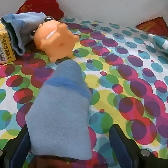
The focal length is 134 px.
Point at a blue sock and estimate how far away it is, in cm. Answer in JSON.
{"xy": [60, 116], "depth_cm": 9.1}
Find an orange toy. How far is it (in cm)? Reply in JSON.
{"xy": [57, 40], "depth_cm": 15.3}
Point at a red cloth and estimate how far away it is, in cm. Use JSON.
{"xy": [40, 7], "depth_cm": 22.7}
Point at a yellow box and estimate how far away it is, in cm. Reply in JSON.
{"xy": [1, 42], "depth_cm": 15.7}
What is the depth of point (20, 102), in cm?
14.3
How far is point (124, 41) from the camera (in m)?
0.228
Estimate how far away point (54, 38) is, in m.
0.151
